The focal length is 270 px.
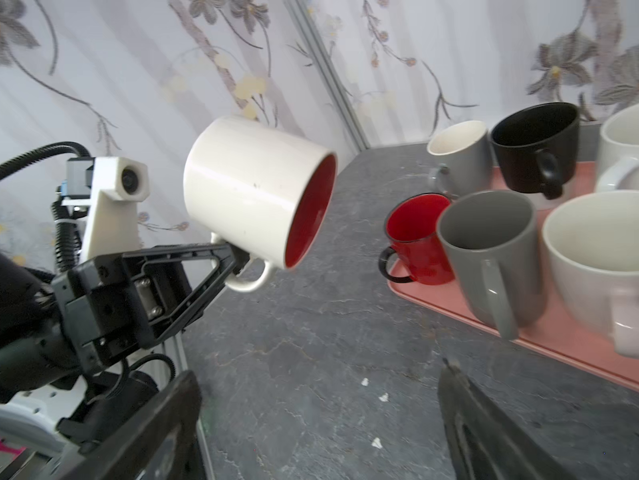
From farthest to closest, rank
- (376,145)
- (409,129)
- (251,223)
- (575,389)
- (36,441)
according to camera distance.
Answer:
(376,145) → (409,129) → (36,441) → (575,389) → (251,223)

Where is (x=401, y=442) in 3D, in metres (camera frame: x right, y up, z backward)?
(0.080, -0.185, -0.273)

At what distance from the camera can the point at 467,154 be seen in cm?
37.0

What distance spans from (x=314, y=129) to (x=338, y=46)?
20.7 centimetres

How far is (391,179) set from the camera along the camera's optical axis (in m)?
0.631

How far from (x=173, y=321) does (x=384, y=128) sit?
75.0 cm

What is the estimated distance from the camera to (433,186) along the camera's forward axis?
1.277ft

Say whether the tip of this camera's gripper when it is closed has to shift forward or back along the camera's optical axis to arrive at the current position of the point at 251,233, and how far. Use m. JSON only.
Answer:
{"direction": "forward", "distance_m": 0.069}

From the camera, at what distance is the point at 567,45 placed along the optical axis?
0.418m

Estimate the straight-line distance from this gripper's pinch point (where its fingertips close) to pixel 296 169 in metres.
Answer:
0.104

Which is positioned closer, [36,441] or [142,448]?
[142,448]

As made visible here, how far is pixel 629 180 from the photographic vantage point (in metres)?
0.261

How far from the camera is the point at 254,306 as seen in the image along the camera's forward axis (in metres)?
0.569

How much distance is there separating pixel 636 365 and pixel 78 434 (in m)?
0.543

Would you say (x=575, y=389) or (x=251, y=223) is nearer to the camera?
(x=251, y=223)

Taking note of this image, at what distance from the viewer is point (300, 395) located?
1.206ft

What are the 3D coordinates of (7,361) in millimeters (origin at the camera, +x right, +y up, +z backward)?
(-236, -85, -206)

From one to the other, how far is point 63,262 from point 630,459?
42.9 centimetres

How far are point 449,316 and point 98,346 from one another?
0.331m

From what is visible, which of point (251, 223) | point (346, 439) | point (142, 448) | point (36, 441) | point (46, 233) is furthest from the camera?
point (46, 233)

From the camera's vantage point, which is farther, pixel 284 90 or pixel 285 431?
pixel 284 90

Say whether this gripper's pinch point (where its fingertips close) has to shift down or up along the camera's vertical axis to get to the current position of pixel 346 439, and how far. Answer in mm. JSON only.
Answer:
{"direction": "down", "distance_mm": 154}

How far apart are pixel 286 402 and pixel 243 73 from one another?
0.682m

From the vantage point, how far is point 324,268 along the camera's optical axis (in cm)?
53.1

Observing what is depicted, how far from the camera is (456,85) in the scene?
573 mm

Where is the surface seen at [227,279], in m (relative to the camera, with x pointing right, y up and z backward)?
(-0.071, -0.028, -0.208)

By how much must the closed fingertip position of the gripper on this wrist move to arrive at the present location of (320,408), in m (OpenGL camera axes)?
(0.003, -0.146, -0.244)
